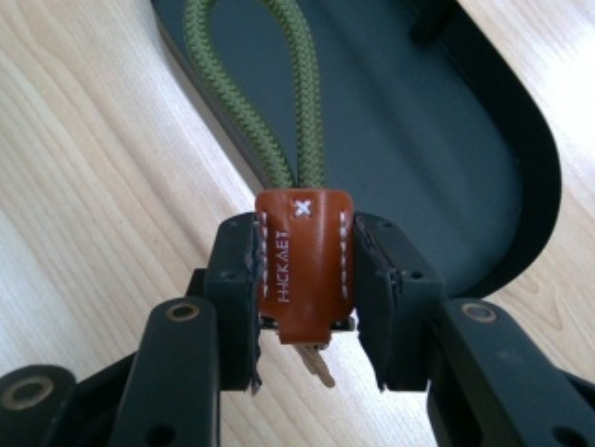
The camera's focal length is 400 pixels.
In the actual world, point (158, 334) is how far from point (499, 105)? Just about 26.0 centimeters.
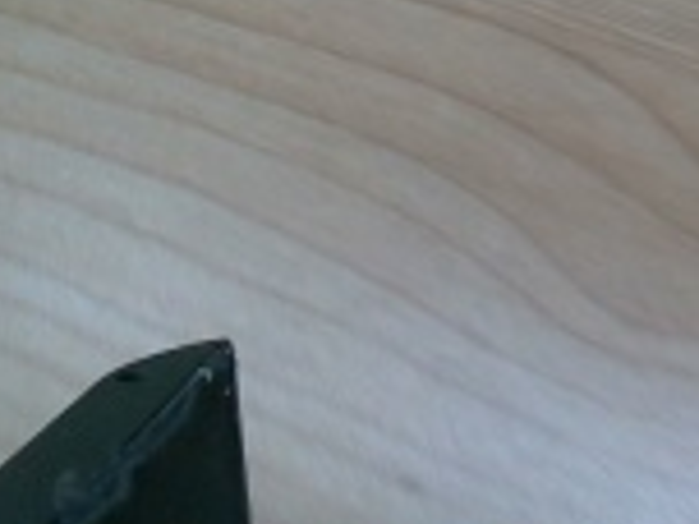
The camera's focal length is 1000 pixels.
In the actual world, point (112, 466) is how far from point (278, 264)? Just about 6.0 centimeters.
